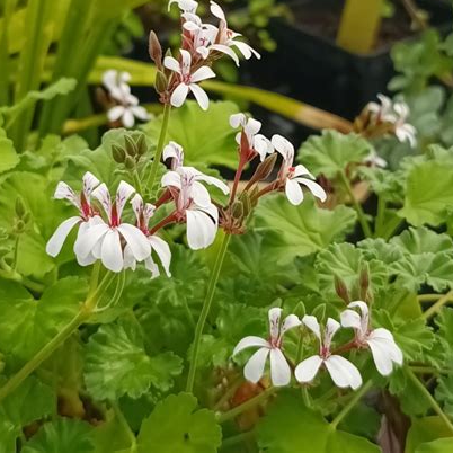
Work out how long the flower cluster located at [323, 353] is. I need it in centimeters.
3.7
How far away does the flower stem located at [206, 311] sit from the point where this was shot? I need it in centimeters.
33.9
